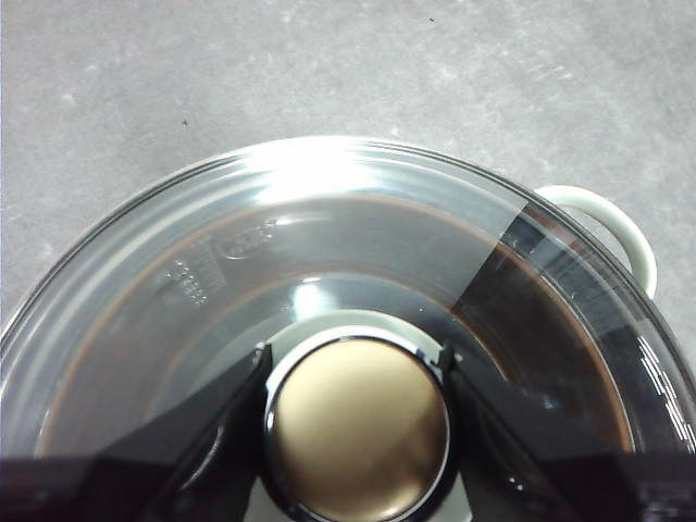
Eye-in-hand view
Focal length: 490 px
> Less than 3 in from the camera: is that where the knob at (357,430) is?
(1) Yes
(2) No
2
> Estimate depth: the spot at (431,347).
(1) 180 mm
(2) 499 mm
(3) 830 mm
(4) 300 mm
1
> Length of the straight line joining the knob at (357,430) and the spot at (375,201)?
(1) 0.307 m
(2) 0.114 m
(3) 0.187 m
2
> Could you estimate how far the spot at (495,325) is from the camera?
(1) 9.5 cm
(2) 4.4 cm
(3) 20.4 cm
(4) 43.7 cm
3
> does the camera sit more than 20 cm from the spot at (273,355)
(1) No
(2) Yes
1
